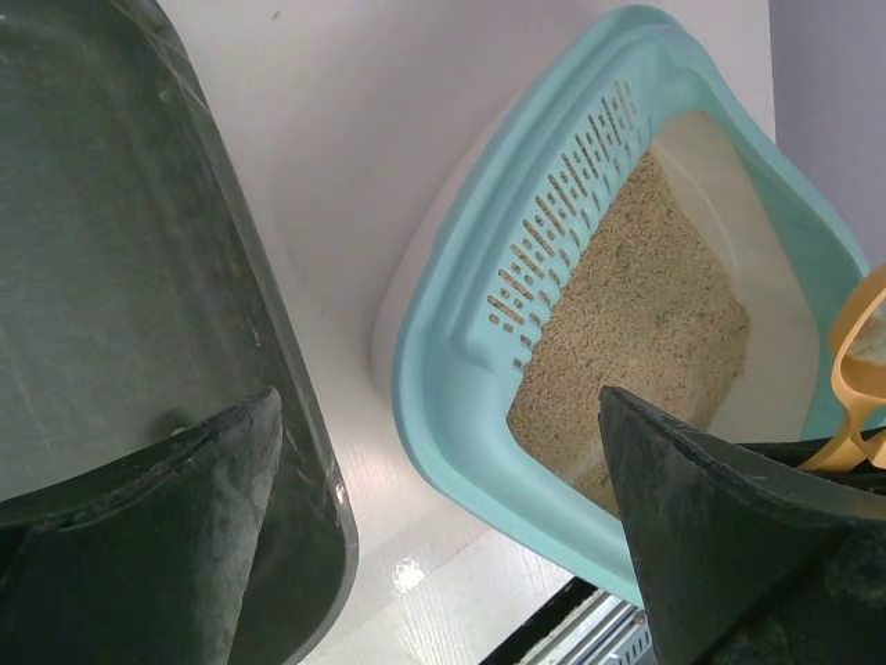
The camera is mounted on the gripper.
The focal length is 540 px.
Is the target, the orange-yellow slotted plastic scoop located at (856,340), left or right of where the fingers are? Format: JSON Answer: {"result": "right"}
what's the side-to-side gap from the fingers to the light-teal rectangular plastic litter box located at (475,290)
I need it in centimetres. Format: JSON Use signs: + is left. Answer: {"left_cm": -1.7}
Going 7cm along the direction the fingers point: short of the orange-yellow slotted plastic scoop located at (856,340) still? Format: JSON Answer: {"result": true}
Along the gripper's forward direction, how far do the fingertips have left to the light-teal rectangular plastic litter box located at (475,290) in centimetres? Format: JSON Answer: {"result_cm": 10.2}
